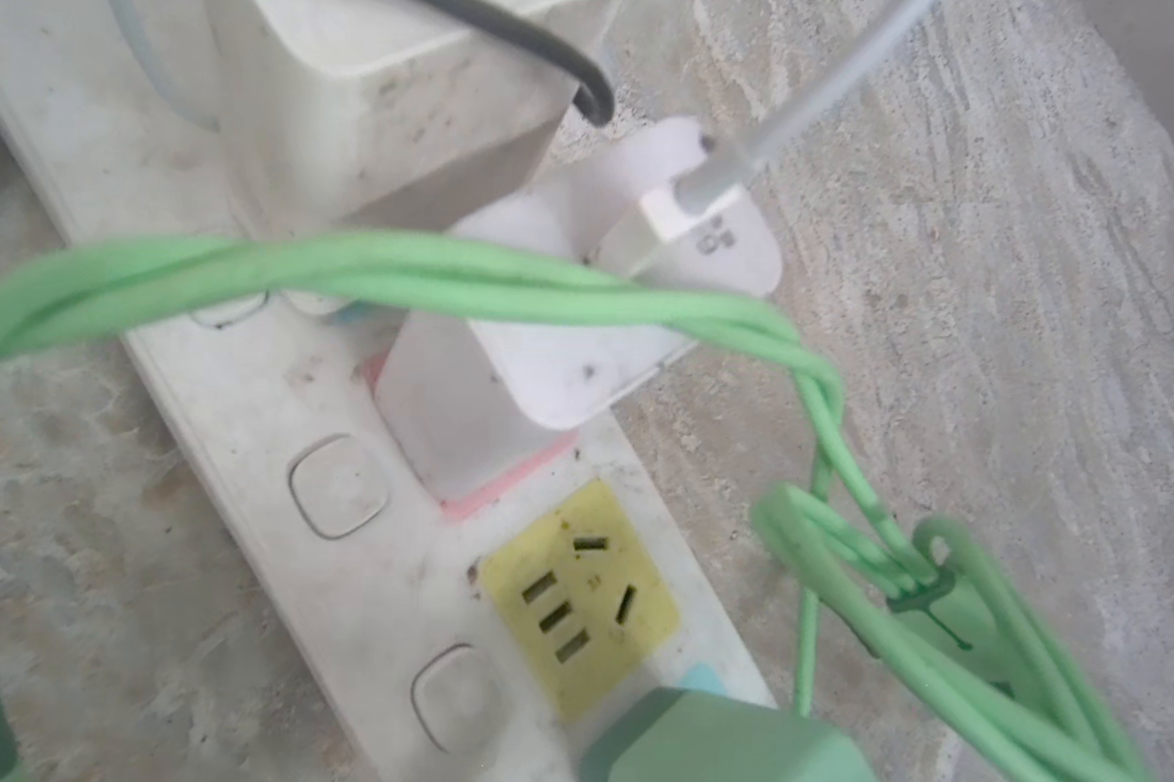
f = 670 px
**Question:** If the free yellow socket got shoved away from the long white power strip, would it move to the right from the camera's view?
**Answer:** Yes

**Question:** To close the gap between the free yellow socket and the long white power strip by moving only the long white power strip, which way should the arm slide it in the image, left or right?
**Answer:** Right

